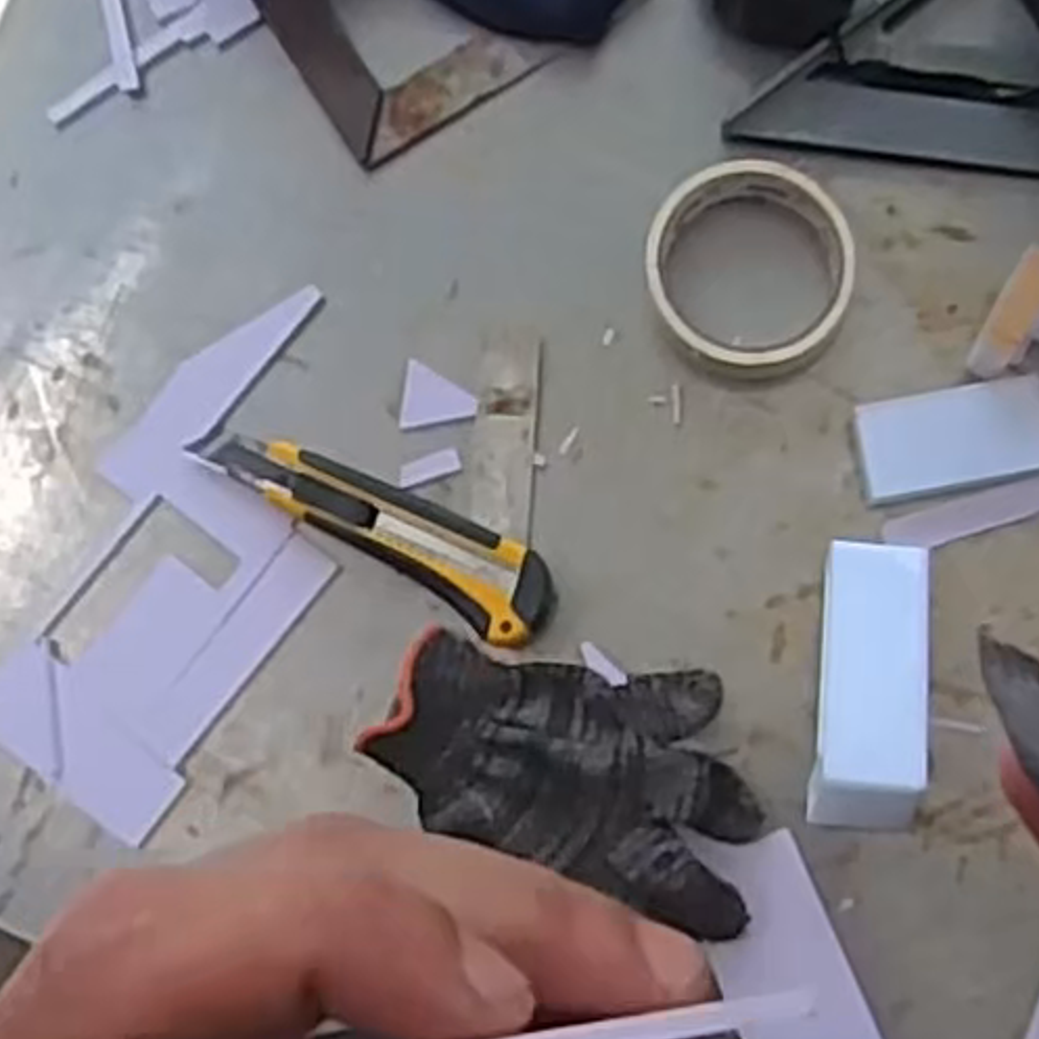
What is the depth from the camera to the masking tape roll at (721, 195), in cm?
61.6
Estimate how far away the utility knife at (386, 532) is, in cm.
60.8
